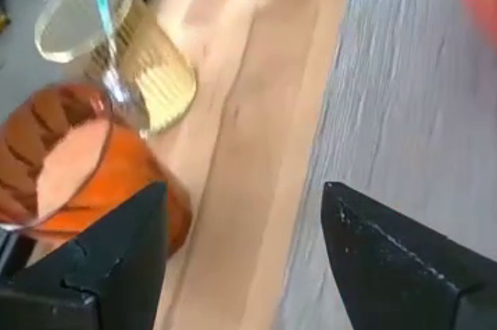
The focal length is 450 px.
<question>How far is the small orange cup at (70,168) displaced sideways from the gripper fingers? Answer in a sentence.</question>
<answer>Centering the tool tip on the small orange cup at (70,168) calls for a sideways translation of 9.1 cm left.</answer>
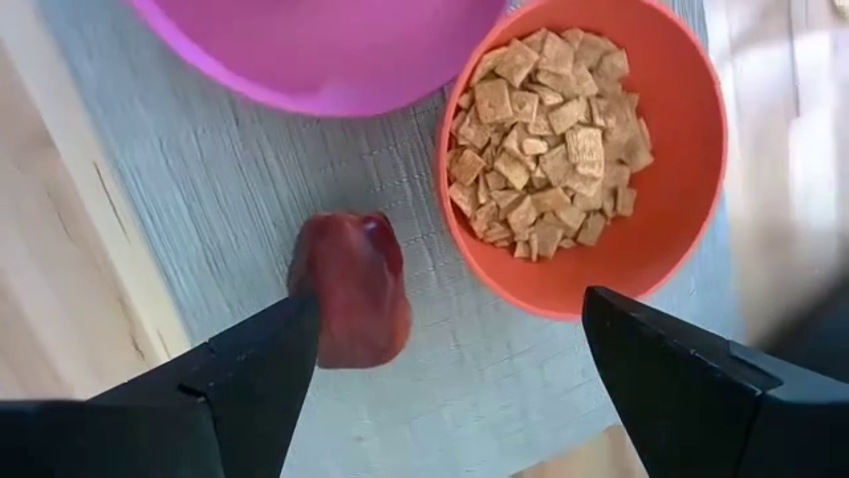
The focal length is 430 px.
<question>How far is the red apple at (353,287) displaced sideways from the gripper fingers? Answer in a sentence.</question>
<answer>Centering the tool tip on the red apple at (353,287) calls for a sideways translation of 4.2 cm left.</answer>
